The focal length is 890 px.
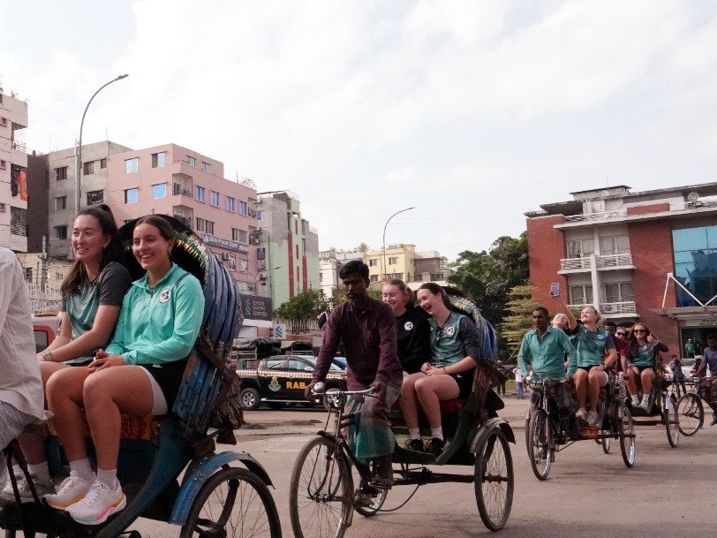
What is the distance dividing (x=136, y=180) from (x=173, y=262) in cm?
6592

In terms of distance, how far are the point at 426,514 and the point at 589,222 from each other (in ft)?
156

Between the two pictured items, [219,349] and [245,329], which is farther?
[245,329]

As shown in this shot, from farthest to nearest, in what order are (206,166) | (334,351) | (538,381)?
(206,166) → (538,381) → (334,351)

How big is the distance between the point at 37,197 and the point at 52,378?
6597cm

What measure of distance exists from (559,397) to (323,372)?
4357 mm

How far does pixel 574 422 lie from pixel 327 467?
492 cm

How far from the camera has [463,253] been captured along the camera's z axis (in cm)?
7151

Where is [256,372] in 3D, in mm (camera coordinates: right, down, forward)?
(-2698, 2726, 23190)

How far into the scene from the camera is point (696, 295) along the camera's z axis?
51.2 m

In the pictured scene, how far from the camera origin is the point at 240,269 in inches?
2949

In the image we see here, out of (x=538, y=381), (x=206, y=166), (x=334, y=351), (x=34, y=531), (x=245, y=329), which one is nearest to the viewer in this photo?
(x=34, y=531)

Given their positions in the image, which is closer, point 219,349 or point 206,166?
point 219,349

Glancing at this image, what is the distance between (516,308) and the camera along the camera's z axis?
53.1m

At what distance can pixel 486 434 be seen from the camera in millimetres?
6618

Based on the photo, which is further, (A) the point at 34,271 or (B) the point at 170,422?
(A) the point at 34,271

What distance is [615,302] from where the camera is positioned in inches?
2080

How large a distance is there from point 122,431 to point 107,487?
27cm

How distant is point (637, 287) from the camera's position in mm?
52700

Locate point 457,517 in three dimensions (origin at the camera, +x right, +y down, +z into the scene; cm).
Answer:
(78, 200, 726)

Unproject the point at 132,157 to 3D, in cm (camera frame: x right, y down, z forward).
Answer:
(-1777, -878, 6854)

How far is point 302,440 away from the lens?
14345 mm

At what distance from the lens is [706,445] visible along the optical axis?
13.6m
